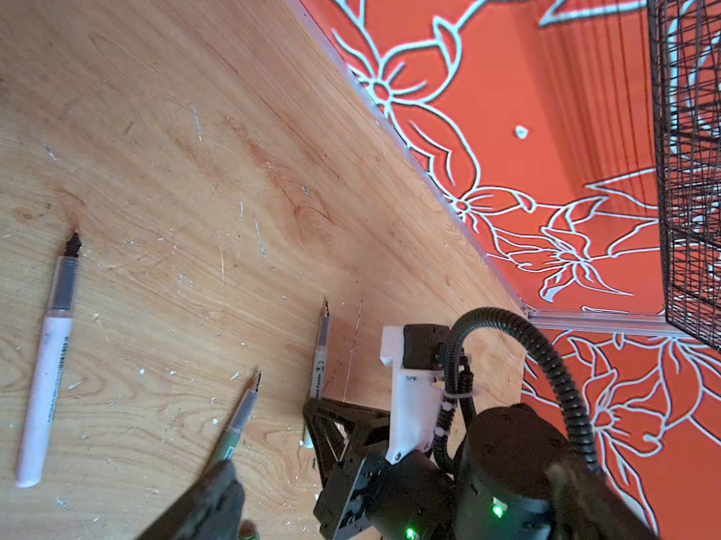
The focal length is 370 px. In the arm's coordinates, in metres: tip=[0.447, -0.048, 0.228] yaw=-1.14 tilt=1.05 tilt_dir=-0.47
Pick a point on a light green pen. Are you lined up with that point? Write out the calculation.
Light green pen: pixel (233, 433)
Spot straight below the gripper: (101, 384)
Gap right in the picture ≈ 0.081 m
Gap up in the picture ≈ -0.045 m
Picture right, in the arm's axes = (cos(yaw), sin(yaw)) = (cos(-1.14), sin(-1.14)) = (0.418, -0.909)
Picture up, in the arm's axes = (-sin(yaw), cos(yaw)) = (0.909, 0.418)
Move = gap right × picture right + gap up × picture up = 0.081 × (0.418, -0.909) + (-0.045) × (0.909, 0.418) = (-0.007, -0.092) m
Goal = tip + move = (0.447, -0.048) + (-0.007, -0.092) = (0.440, -0.140) m
Distance to move = √((-0.007)² + (-0.092)²) = 0.092 m
Lined up (within 0.02 m)? 0.092 ≥ 0.02, so no
